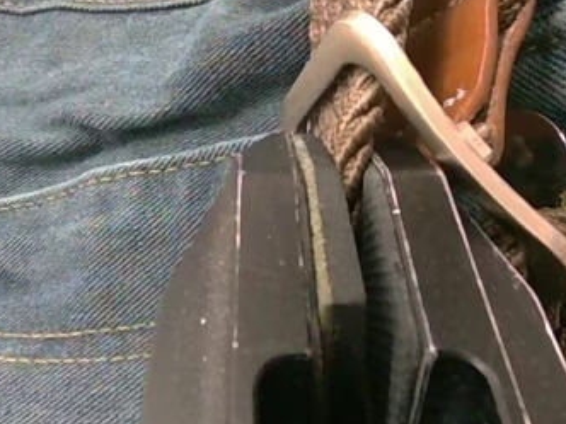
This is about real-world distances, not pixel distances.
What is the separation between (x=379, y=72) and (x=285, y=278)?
31mm

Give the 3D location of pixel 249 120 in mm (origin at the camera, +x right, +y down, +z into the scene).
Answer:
(-7, -20, 148)

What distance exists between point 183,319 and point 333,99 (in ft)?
0.14

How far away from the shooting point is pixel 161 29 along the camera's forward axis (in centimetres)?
18.1

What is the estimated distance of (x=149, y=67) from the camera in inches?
6.78

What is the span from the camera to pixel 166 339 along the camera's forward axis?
64 millimetres

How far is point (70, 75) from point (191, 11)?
4.0cm

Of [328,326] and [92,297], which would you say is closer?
[328,326]

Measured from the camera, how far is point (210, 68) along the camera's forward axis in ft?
0.50

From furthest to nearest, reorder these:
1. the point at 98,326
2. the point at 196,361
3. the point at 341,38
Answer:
1. the point at 98,326
2. the point at 341,38
3. the point at 196,361

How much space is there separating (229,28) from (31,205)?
0.218 feet

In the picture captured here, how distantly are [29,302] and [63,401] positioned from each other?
0.086 feet

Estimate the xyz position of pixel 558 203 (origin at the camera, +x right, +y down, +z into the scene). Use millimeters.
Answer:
(38, -1, 93)

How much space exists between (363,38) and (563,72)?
0.118ft

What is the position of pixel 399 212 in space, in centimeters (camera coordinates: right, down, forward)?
(1.2, 0.0, 7.0)

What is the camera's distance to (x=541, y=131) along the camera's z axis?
0.09 meters

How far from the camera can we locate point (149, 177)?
15.3cm

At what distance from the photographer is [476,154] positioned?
8.0 cm

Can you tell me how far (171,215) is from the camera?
14.7 cm

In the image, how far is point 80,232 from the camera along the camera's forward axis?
15.7cm

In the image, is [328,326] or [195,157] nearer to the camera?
[328,326]

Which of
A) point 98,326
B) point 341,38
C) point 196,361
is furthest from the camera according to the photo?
point 98,326

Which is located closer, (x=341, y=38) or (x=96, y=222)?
(x=341, y=38)
